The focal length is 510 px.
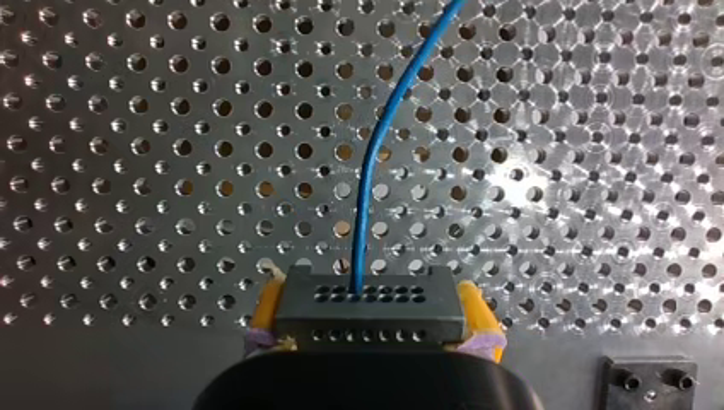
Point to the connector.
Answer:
(367, 308)

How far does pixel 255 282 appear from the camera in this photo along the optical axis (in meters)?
0.271

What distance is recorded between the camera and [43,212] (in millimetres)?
260

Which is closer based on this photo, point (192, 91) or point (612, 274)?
point (192, 91)

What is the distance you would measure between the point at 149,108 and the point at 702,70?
0.282 metres

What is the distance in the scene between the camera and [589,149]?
269 mm

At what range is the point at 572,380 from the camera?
0.943ft

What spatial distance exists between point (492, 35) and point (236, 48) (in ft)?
0.417

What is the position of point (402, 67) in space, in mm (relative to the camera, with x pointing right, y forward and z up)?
(19, 258, 76)

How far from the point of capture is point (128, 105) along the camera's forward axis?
0.835 feet

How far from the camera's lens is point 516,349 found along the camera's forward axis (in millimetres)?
283

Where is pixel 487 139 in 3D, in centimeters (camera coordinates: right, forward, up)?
(6.4, 26.6, 4.1)

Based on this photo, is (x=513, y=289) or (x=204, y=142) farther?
(x=513, y=289)

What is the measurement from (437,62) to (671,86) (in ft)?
0.401

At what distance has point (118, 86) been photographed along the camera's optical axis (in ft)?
0.832

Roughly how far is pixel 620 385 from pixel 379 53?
221 mm

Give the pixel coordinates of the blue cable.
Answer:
(362, 197)

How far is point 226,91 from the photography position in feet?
0.838
